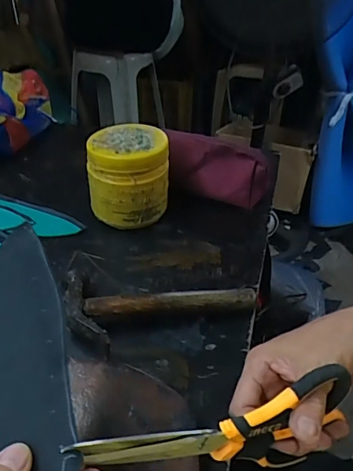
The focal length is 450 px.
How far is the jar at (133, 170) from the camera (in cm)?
56.4
